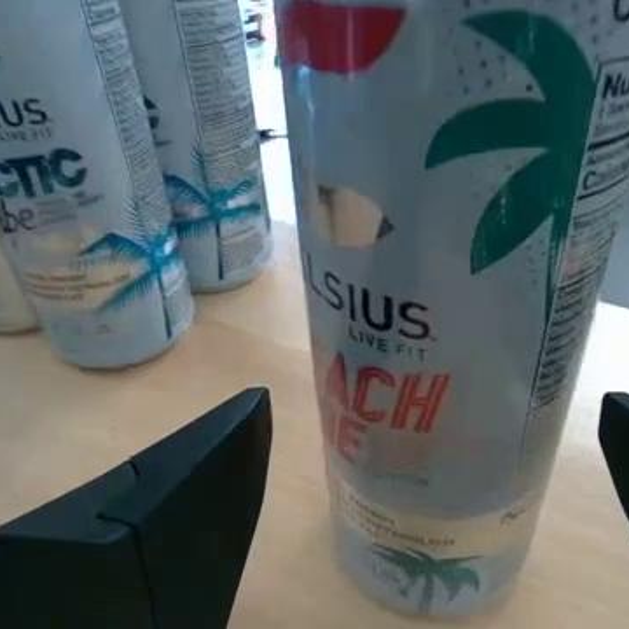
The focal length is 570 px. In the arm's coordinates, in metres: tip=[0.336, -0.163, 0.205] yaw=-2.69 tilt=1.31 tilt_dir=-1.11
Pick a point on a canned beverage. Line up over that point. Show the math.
Canned beverage: pixel (27, 77)
Spot straight below the gripper: (446, 603)
Offset right in the picture ≈ -0.110 m
Offset up in the picture ≈ 0.083 m
Picture right, in the arm's axes = (cos(yaw), sin(yaw)) = (cos(-2.69), sin(-2.69)) = (-0.900, -0.436)
Picture up, in the arm's axes = (-sin(yaw), cos(yaw)) = (0.436, -0.900)
Move = offset right × picture right + offset up × picture up = -0.110 × (-0.900, -0.436) + 0.083 × (0.436, -0.900) = (0.135, -0.027) m
Goal = tip + move = (0.336, -0.163) + (0.135, -0.027) = (0.471, -0.190) m
Distance to move = √(0.135² + (-0.027)²) = 0.138 m
Lined up already (within 0.02 m)? 0.138 ≥ 0.02, so no
